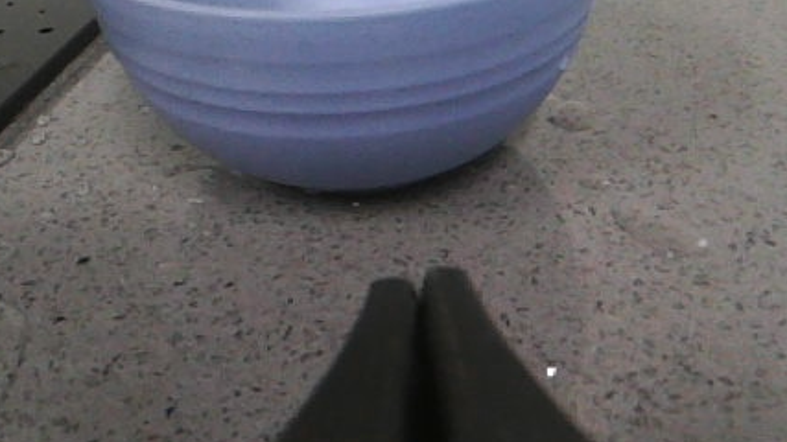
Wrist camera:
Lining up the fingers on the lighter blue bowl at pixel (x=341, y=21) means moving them 2 centimetres left and 2 centimetres up.
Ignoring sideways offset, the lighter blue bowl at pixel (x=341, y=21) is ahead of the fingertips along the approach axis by 9 centimetres.
